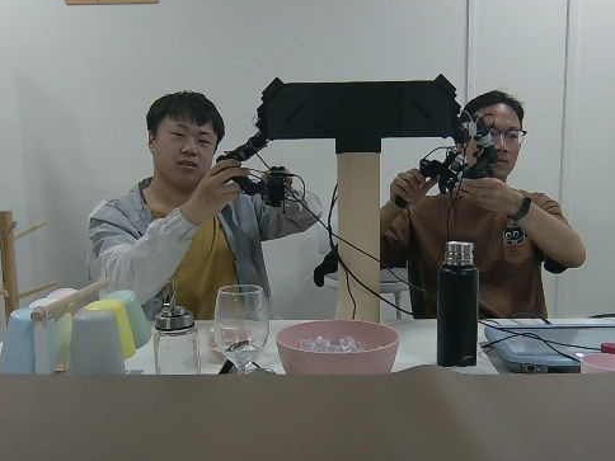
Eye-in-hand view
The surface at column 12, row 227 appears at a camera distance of 1091 mm.
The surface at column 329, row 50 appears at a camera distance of 2571 mm.
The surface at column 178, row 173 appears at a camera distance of 1506 mm.
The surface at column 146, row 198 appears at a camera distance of 1587 mm.
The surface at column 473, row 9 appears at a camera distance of 2544 mm.
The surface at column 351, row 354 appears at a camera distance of 831 mm.
